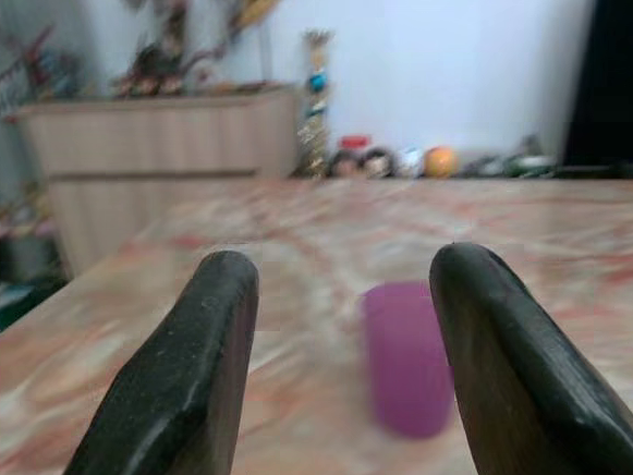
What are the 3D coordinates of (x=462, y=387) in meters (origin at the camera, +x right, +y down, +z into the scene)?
(0.029, 0.030, 0.088)

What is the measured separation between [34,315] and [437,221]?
1.756 feet

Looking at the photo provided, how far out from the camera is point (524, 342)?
6.6 centimetres

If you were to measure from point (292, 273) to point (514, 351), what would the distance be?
1.497ft

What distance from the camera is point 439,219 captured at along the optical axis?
686mm

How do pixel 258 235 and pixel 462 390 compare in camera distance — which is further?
pixel 258 235

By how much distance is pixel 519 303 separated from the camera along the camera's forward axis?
75 millimetres

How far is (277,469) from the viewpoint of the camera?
268 millimetres

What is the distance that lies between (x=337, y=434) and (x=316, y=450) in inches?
0.73

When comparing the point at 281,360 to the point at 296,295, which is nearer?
the point at 281,360

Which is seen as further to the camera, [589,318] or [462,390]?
[589,318]

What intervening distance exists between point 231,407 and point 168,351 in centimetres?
1.5

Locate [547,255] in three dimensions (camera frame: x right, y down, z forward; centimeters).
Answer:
(28.3, 2.2, 53.7)

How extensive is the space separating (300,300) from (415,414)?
0.695 feet

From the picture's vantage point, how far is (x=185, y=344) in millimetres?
65

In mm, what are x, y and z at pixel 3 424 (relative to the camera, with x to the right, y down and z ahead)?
(-226, 135, 316)

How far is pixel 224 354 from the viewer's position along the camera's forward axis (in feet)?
0.22

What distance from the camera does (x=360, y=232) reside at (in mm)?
639

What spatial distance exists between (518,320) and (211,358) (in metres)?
0.05

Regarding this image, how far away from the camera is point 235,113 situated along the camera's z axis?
0.98m

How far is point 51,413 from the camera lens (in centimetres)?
32.4

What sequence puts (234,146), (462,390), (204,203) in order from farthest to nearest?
(234,146) > (204,203) > (462,390)

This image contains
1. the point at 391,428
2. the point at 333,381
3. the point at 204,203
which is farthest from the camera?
the point at 204,203
